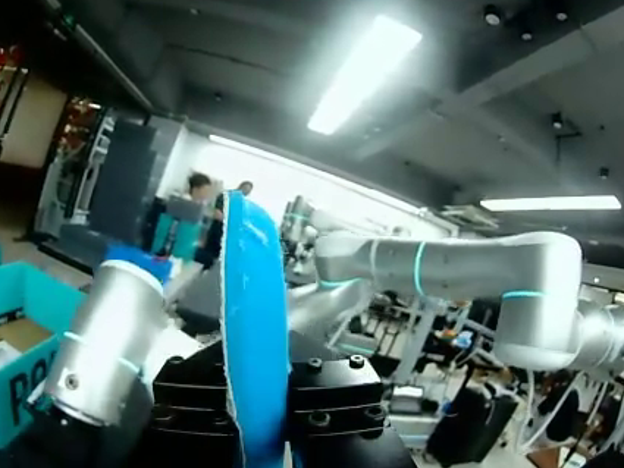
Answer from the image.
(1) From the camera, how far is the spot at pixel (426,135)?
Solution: ~322.0 centimetres
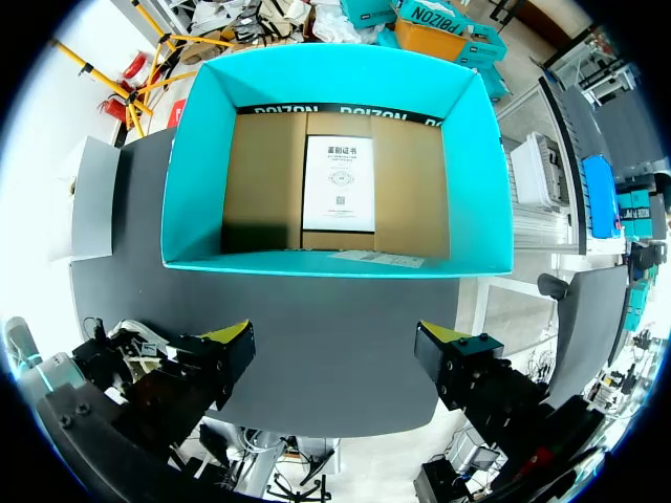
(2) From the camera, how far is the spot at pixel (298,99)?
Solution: ~30.4 centimetres
